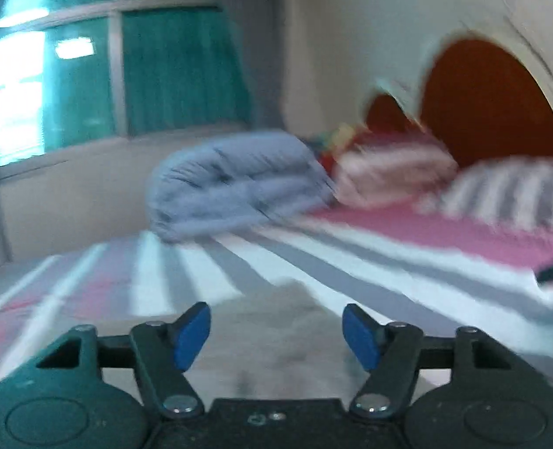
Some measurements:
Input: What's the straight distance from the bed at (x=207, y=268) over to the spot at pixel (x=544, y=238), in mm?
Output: ~595 millimeters
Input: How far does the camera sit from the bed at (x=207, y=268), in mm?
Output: ~558 millimeters
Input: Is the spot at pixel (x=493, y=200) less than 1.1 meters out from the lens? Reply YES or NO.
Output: YES
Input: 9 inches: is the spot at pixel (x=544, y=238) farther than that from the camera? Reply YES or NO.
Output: YES
